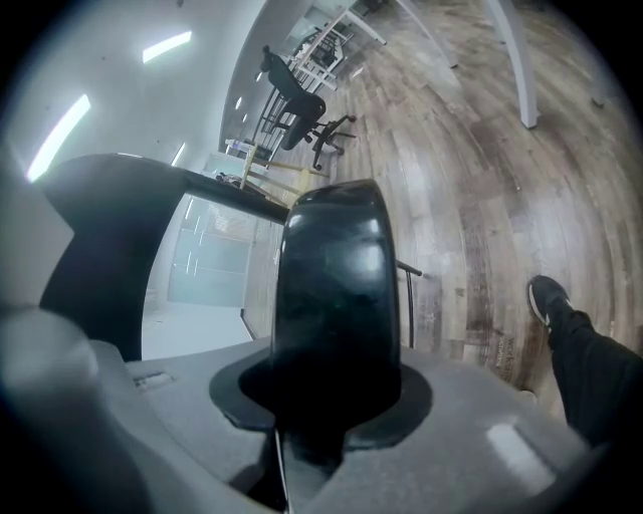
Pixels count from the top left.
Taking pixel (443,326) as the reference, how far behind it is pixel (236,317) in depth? 310.8 cm
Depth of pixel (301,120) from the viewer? 100.5 cm
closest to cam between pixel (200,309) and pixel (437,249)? Pixel (437,249)
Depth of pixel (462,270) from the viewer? 44.6 cm
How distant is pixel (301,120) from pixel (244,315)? 447.4 cm
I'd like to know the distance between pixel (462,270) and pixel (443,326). 22.6 cm
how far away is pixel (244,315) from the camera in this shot 383.9 cm
